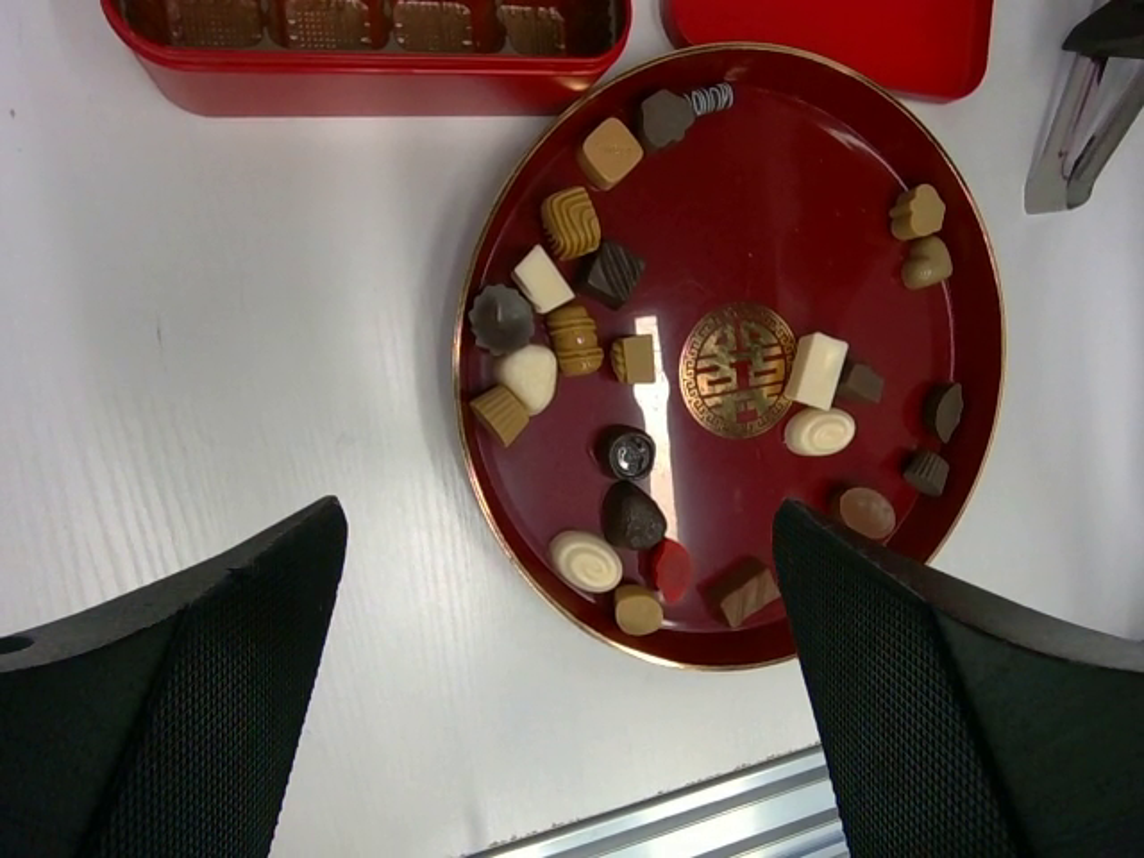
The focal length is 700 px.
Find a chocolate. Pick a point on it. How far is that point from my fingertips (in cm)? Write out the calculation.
Where the fingertips would meet: at (557, 519), depth: about 14.9 cm
Chocolate: at (633, 519), depth: about 33.9 cm
Ahead = object depth - fingertip depth = 33.9 - 14.9 = 19.0 cm
Right of the fingertips: about 3.2 cm
Down from the fingertips: about 2.3 cm
Total distance = sqrt(ahead^2 + right^2 + down^2) = sqrt(19.0^2 + 3.2^2 + 2.3^2) = 19.4 cm
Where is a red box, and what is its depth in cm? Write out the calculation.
Pixel: (211, 81)
Edges: (138, 58), (617, 58)
Span in pixels = 617 - 138 = 479 px
True span: about 16.8 cm
Distance = focal length * true span / span in pixels = 700 * 16.8 / 479 = 24.6 cm
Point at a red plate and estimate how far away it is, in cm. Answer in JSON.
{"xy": [760, 213], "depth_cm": 35.6}
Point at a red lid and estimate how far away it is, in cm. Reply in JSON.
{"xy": [919, 45], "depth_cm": 37.2}
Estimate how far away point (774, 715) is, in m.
0.40
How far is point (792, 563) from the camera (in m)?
0.14
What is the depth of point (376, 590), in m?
0.32
